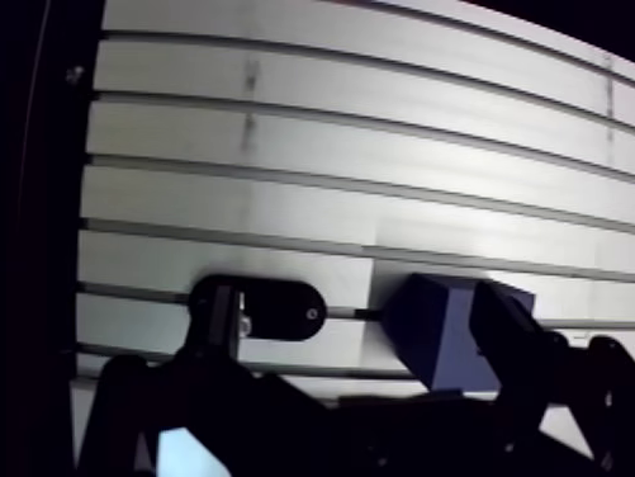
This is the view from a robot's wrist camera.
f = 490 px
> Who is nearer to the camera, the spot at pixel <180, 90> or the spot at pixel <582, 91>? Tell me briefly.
It looks like the spot at pixel <180, 90> is nearer.
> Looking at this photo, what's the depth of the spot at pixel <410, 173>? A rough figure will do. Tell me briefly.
That's 38 cm.
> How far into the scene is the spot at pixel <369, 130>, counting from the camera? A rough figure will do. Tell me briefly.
Roughly 37 cm.
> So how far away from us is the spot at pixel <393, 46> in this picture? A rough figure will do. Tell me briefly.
Approximately 37 cm.
